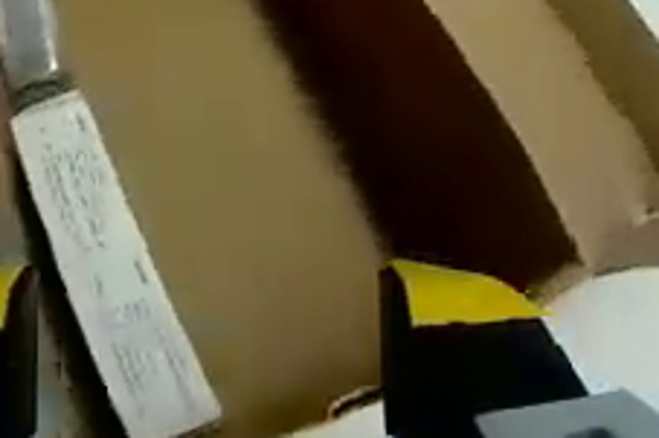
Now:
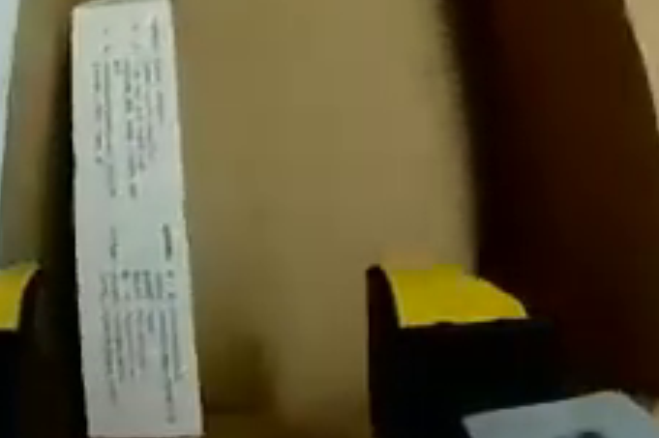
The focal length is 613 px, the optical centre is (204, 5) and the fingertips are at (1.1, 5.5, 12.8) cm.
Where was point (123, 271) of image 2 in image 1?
[114, 306]
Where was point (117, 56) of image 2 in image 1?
[57, 148]
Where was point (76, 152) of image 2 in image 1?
[47, 226]
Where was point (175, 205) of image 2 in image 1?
[138, 245]
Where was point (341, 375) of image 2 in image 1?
[302, 344]
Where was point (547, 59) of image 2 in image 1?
[386, 73]
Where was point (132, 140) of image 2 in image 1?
[87, 206]
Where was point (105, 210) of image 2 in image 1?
[84, 263]
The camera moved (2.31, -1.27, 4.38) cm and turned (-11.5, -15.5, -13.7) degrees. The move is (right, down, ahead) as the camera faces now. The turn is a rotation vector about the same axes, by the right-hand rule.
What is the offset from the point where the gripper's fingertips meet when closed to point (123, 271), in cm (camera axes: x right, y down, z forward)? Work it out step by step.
Same point in image 1: (114, 306)
Lens distortion: too large to triangulate
Estimated depth: about 13.3 cm
Right of the camera: about -1.9 cm
Down from the camera: about 6.2 cm
From the fingertips = (right, down, depth) - fingertips = (-1.9, 6.2, 13.3) - (1.1, 5.5, 12.8) = (-3.0, 0.7, 0.5) cm
Is that point where the fingertips would close? maybe
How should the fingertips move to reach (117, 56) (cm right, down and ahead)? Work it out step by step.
Same point in image 1: (57, 148)
Lens distortion: too large to triangulate
Estimated depth: about 15.8 cm
Right of the camera = (x - centre x) * depth / focal length = (117 - 204) * 15.8 / 613 = -2.2 cm
Down from the camera = (y - centre y) * depth / focal length = (56 - 5) * 15.8 / 613 = 1.3 cm
From the fingertips = (right, down, depth) - fingertips = (-2.2, 1.3, 15.8) - (1.1, 5.5, 12.8) = (-3.3, -4.2, 3.0) cm
Is that point where the fingertips would close? no
